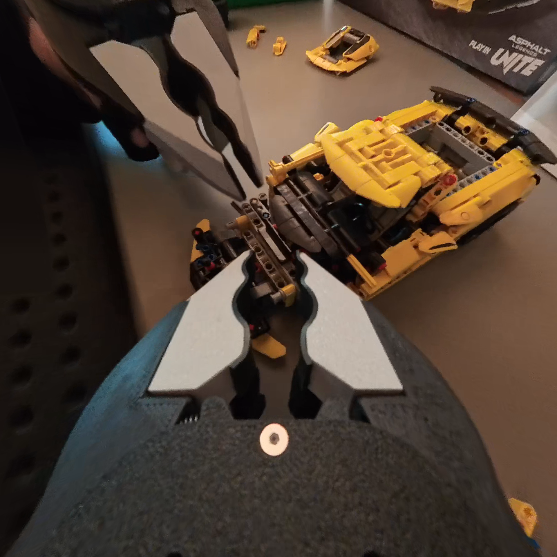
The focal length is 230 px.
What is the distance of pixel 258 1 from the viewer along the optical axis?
0.40 metres

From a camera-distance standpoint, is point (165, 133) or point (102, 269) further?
point (102, 269)

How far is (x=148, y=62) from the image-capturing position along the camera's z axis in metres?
0.13

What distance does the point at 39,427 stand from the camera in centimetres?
11.6

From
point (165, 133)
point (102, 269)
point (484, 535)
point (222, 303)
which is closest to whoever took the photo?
point (484, 535)

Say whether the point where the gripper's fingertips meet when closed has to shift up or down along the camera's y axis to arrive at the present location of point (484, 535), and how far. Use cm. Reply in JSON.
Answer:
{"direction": "down", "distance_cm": 5.7}

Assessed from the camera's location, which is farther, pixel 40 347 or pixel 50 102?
pixel 50 102

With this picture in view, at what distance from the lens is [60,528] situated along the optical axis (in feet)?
0.13

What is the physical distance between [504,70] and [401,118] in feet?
0.93

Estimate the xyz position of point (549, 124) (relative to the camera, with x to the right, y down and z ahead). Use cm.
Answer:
(27.8, -15.8, 24.0)

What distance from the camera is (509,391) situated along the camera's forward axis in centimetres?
15.2

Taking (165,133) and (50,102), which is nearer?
(165,133)

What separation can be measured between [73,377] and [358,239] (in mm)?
176

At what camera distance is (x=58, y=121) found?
0.22 metres

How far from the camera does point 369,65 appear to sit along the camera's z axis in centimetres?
33.6

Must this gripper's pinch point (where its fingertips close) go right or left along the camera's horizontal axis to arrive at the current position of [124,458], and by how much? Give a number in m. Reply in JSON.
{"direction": "left", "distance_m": 0.030}

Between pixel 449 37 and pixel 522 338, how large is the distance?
437 mm

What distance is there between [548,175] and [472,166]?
0.501ft

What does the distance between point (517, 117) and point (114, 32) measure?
383mm

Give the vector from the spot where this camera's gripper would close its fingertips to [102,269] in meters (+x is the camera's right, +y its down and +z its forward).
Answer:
(-0.120, 0.009, 0.008)

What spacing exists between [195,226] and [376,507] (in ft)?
0.66

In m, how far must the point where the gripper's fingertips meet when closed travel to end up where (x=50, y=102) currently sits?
0.25

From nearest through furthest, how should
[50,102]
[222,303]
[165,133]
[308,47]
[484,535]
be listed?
[484,535]
[222,303]
[165,133]
[50,102]
[308,47]

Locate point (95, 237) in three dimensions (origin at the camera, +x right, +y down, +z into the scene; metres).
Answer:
(-0.133, -0.030, 0.171)

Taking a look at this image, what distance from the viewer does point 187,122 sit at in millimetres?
133

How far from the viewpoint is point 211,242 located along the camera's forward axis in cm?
16.5

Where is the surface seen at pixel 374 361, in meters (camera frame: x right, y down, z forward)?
(0.029, 0.025, 0.071)
